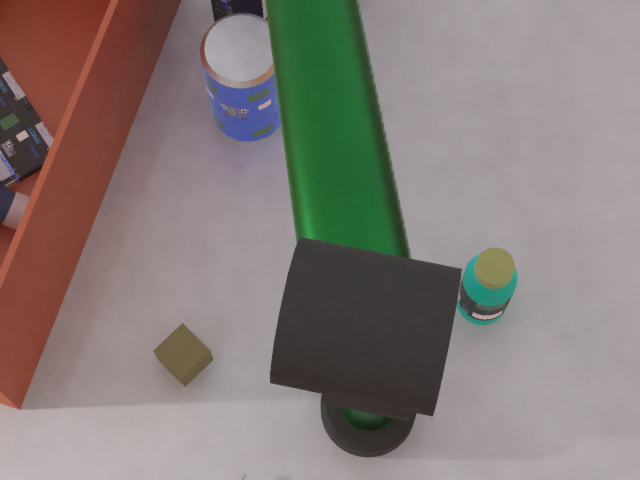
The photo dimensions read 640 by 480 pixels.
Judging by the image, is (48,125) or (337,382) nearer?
(337,382)

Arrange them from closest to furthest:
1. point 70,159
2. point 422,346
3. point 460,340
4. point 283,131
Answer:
1. point 422,346
2. point 283,131
3. point 70,159
4. point 460,340

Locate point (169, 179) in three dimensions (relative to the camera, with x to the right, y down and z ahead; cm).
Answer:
(-13.0, -5.2, 121.6)

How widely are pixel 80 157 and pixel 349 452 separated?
0.318 meters

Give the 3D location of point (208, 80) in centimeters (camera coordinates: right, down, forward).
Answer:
(-9.0, -12.8, 113.3)

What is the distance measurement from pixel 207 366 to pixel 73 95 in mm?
256

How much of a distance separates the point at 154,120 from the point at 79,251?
0.136m

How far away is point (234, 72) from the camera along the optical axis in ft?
3.653

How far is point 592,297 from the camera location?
1.182m

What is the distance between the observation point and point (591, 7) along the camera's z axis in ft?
4.148

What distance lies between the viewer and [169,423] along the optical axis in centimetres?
115.1

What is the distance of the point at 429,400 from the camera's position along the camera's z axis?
52.6 cm

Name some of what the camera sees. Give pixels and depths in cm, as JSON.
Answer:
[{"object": "bottle", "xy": [487, 286], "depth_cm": 109.0}, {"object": "block", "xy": [183, 355], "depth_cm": 113.5}]

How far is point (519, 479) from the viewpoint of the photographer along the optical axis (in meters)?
1.135

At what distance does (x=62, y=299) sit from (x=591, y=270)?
446 millimetres

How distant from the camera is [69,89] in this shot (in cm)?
123.9

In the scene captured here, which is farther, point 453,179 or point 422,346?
point 453,179

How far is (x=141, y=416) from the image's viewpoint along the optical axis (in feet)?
3.782
